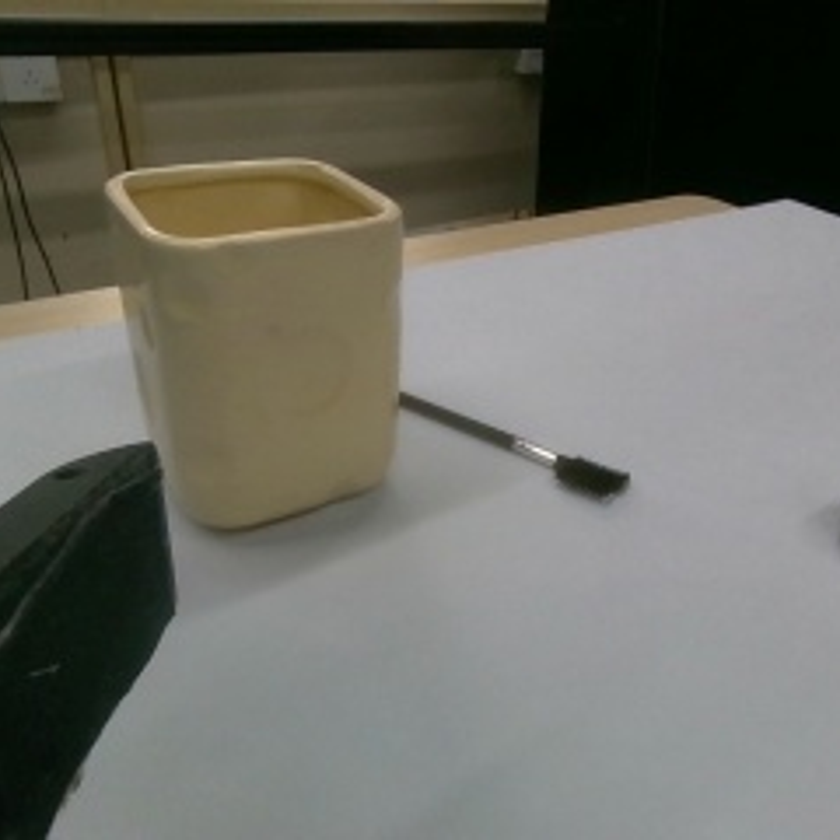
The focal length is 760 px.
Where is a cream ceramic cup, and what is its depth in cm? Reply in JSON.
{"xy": [253, 239], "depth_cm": 21.4}
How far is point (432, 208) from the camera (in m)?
1.81
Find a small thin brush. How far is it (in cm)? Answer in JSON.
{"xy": [582, 474], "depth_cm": 30.6}
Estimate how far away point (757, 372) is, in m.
0.40
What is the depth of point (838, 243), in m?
0.59
